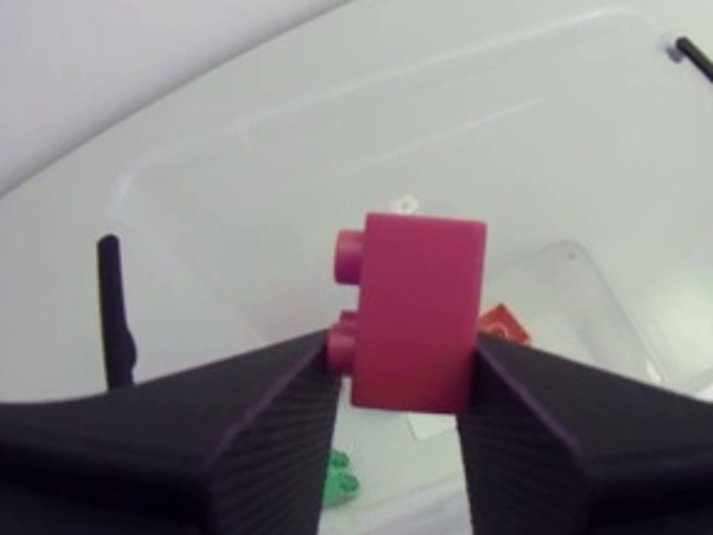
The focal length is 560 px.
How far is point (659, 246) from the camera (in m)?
0.374
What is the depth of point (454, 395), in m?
0.095
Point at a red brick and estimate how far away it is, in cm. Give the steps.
Pixel: (417, 305)
Endpoints: (395, 410), (414, 213)
Span in the image = √((414 - 395)² + (410 - 213)²) = 198 px
Real span ≈ 3.6 cm
Distance = focal length · real span / span in the image = 560 · 3.6 / 198 = 10.2 cm
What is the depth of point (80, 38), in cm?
45.2
